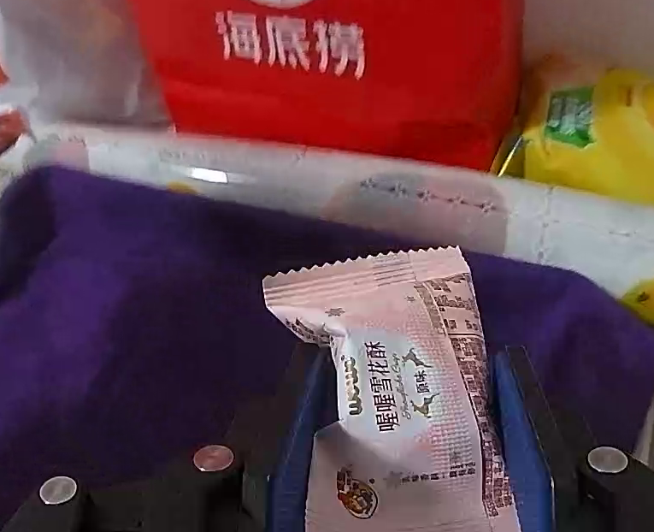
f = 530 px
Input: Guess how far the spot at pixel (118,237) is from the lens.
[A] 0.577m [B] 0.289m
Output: B
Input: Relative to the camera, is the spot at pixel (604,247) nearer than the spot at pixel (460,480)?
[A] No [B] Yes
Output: A
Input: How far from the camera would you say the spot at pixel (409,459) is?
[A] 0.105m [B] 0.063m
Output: A
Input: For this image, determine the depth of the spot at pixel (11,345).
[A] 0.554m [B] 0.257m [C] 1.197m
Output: B
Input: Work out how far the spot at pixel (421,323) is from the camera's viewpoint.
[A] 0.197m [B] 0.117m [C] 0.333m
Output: B
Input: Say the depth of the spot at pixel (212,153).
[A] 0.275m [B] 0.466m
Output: A
